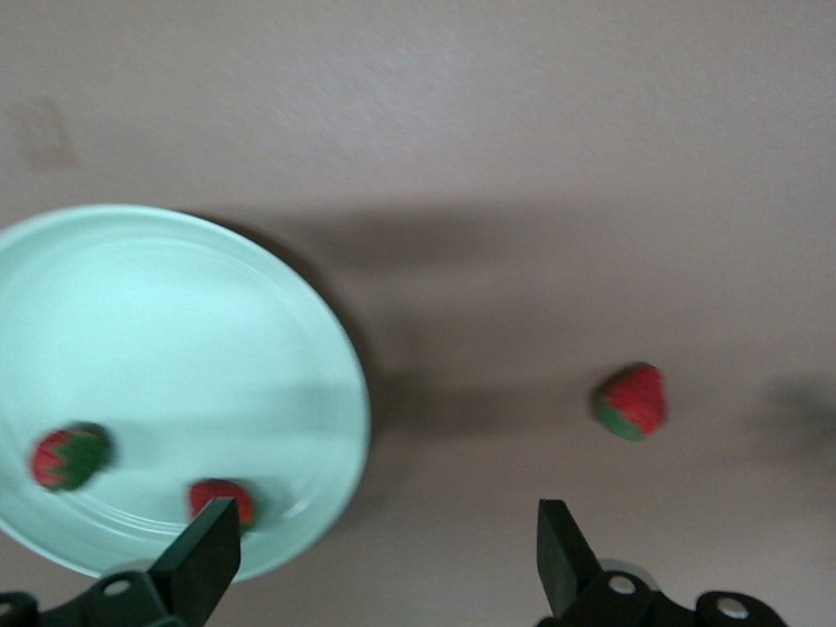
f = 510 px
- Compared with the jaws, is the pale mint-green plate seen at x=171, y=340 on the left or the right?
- Left, I think.
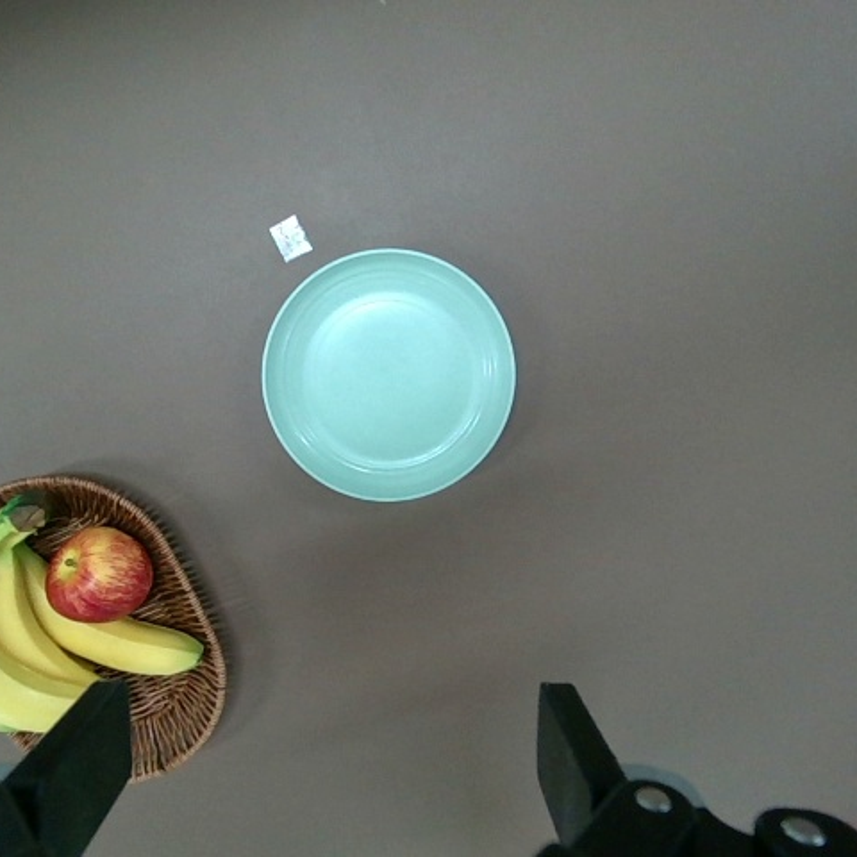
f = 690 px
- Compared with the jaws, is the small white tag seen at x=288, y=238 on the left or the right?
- Left, I think.
